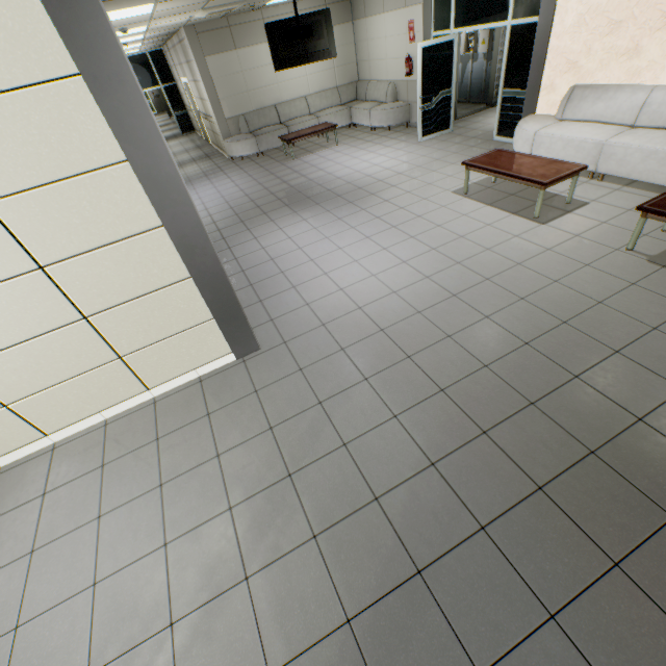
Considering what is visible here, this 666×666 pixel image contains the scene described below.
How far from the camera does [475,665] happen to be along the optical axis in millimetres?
1730

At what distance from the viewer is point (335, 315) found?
4043mm

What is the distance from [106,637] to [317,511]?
1492mm

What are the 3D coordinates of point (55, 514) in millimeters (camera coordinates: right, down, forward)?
(-2315, 1516, 2779)

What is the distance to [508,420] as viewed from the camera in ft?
8.77

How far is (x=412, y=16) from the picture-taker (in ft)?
27.2

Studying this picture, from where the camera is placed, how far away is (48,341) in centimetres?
283

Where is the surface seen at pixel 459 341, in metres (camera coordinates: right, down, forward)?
(1.28, 0.09, 3.38)

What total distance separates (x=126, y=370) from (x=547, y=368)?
3967mm

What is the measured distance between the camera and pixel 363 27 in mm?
10055

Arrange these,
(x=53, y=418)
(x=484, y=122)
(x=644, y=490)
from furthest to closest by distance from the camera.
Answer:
(x=484, y=122) → (x=53, y=418) → (x=644, y=490)

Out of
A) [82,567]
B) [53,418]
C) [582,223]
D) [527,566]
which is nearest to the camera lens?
[527,566]

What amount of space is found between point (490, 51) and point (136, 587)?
1346 cm

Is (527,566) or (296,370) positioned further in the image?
(296,370)

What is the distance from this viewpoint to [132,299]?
9.65 feet

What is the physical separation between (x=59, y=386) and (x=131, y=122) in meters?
2.40

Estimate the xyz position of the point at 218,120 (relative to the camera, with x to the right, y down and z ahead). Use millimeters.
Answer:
(-3529, -6530, 10219)

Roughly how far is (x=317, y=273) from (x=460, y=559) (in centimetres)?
372

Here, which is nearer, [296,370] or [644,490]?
[644,490]

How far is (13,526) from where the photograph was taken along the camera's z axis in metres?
2.77

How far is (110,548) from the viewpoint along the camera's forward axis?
2494 millimetres

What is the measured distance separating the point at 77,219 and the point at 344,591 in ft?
10.3

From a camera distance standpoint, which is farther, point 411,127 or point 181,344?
point 411,127
